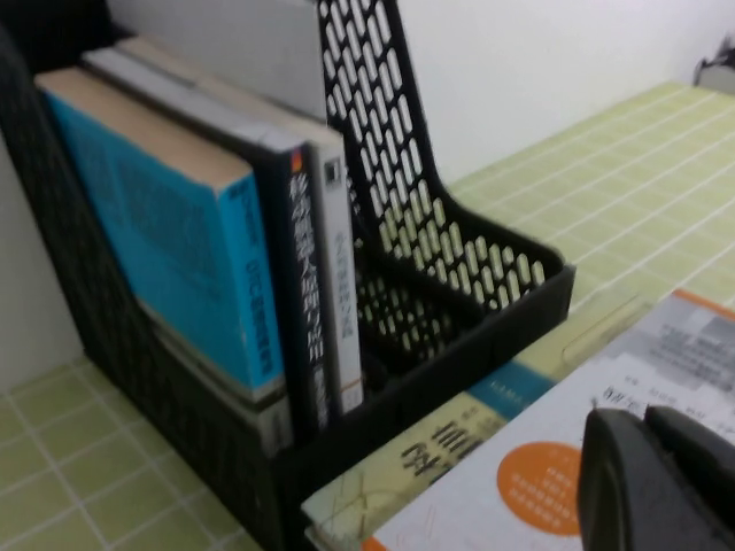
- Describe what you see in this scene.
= A black plastic holder with slotted sides stands on a pale green surface marked with a grid of light lines, and a few books are upright inside it. More books lie flat in front of it, and a dark gripper shows at the bottom right. A plain white surface is behind the holder.
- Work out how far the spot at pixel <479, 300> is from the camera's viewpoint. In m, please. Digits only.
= 0.553
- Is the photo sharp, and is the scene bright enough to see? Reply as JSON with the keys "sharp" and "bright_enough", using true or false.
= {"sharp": false, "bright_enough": true}
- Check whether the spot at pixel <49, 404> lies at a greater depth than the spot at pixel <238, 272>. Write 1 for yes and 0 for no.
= 1
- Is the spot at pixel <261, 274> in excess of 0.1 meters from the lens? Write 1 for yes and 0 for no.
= 1
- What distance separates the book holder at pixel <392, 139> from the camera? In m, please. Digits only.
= 0.563
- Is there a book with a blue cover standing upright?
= Yes, a book with a blue cover is standing upright.
